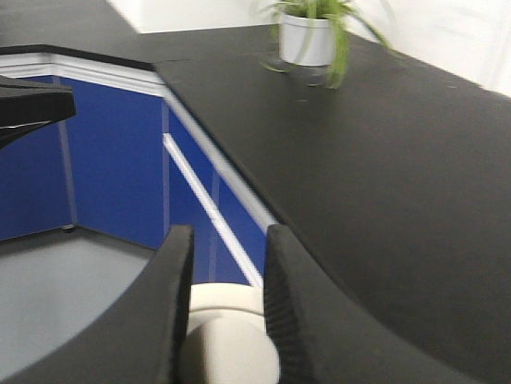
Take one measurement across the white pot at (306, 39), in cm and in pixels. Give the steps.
Physical size ≈ 12.3 cm
Opposite edges: (303, 65), (309, 18)
Apparent size = √((309 − 303)² + (65 − 18)²) = 47 px
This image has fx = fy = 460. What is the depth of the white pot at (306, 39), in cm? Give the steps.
Depth = focal length × physical size / apparent size = 460 × 12.3 / 47 = 120.4 cm
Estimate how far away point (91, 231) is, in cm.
174.5
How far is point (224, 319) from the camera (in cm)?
10.0
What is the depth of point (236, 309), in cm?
12.2
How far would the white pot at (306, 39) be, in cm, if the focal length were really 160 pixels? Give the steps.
Depth = focal length × physical size / apparent size = 160 × 12.3 / 47 = 41.9 cm
